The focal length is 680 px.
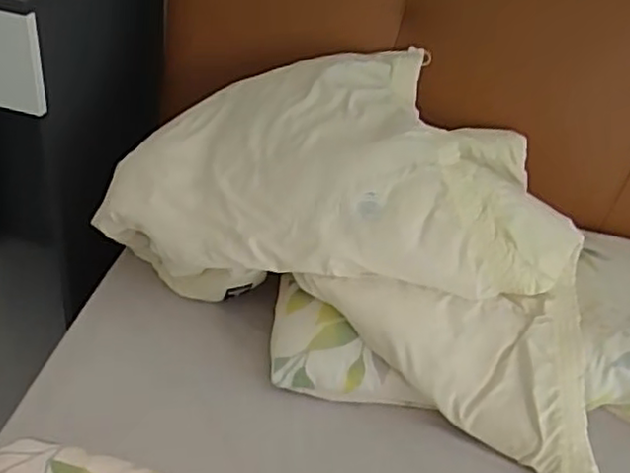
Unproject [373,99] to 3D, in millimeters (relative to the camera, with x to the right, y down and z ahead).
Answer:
(76, -181, 912)

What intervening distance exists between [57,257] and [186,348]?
0.955 metres

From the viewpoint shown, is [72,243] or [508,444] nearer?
[508,444]

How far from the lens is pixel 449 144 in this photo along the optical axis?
860 mm

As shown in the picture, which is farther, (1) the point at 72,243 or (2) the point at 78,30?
(1) the point at 72,243

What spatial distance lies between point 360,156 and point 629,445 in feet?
1.558

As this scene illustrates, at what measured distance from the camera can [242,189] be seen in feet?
2.830

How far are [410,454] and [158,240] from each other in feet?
1.302

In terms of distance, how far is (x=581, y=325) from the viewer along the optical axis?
0.853 metres

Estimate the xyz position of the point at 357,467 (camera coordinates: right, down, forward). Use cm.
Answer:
(4.9, 26.6, 77.8)

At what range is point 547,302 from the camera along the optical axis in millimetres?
851

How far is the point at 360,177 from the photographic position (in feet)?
2.726

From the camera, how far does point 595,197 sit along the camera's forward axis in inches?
41.05

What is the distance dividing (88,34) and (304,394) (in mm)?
711

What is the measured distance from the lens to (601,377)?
2.723 ft

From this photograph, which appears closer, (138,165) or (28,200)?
(138,165)

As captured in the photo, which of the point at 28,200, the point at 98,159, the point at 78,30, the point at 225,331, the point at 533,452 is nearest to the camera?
the point at 533,452

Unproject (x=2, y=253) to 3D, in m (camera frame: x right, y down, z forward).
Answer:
(-0.780, 0.043, 1.654)

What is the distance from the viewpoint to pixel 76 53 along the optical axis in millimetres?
1172

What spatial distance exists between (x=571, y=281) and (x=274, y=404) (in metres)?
0.409

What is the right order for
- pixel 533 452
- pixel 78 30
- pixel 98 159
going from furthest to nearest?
1. pixel 98 159
2. pixel 78 30
3. pixel 533 452

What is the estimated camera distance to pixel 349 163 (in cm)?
83.8

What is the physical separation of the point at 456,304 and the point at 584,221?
0.344 m
